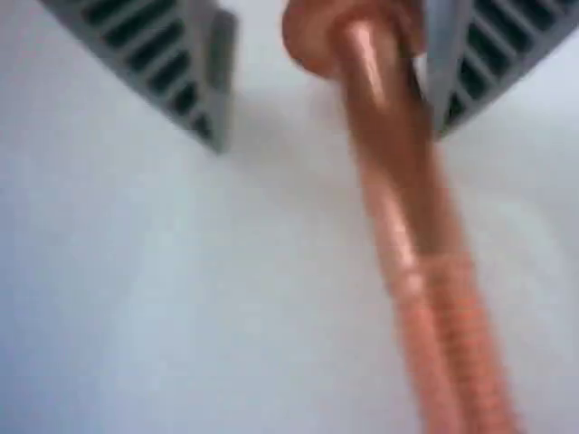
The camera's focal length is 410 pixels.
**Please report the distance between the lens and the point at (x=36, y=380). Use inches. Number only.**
7.9

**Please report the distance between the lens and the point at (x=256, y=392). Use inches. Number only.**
7.3

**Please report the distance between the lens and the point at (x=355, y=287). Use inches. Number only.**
6.1

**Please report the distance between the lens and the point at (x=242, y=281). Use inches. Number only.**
6.3

